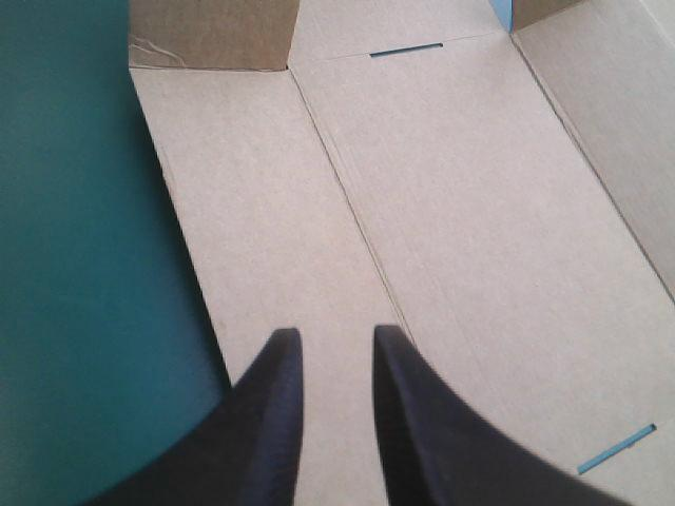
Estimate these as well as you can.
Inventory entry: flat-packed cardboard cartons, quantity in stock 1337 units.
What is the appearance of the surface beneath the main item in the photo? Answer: It is a plain, dark teal surface.
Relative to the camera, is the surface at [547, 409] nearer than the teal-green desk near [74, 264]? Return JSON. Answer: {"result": false}
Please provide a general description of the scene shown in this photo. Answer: An unfolded piece of light brown cardboard, with creases, flaps and narrow slots, lies on a dark teal surface. Two dark, blurred gripper fingers extend into view from the bottom edge. No other distinct objects are visible.
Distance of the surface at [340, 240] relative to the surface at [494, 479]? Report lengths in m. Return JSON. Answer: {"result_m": 0.226}
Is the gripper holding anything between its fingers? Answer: No, there is nothing visibly held between the gripper's fingers.
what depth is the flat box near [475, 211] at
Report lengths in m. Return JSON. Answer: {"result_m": 0.320}
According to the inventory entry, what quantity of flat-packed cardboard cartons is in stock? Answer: 1337 units
